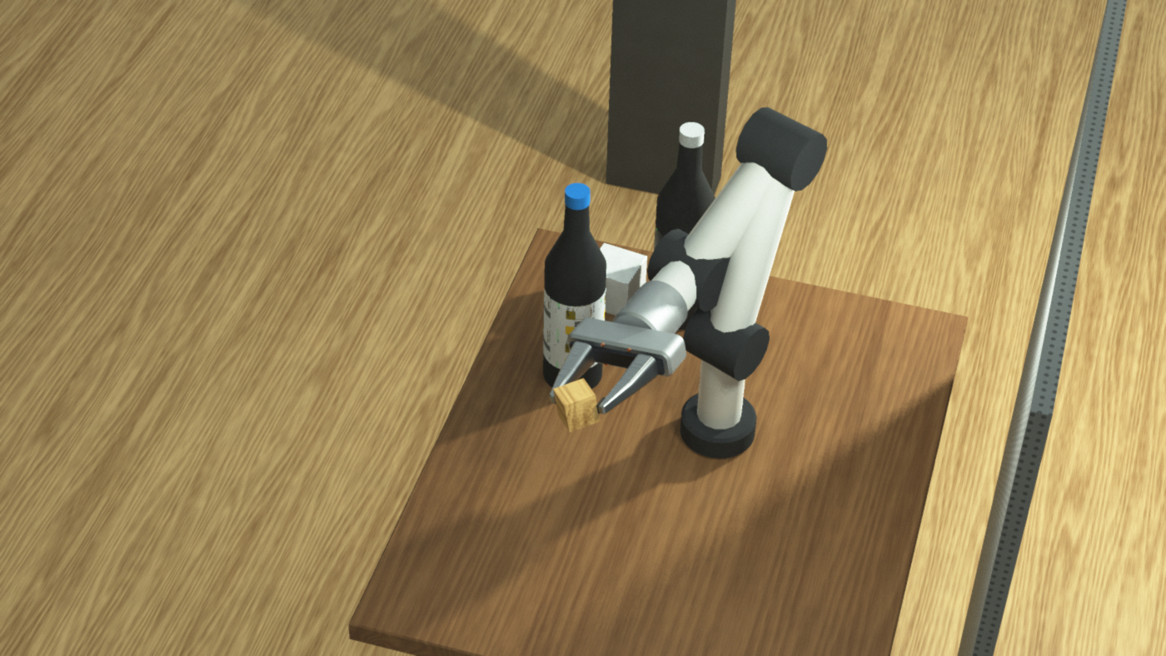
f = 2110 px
### What's nearer the camera in this picture, the block near (x=576, y=405) or the spot at (x=430, y=242)?
The block near (x=576, y=405)

### How far does the bottle near (x=572, y=285) lie from the point of view of this shot? Report lengths in metres.
Roughly 2.55 meters

### How far away from the viewer does the spot at (x=793, y=277) sit? Report lengths in metres.
Roughly 4.12 meters

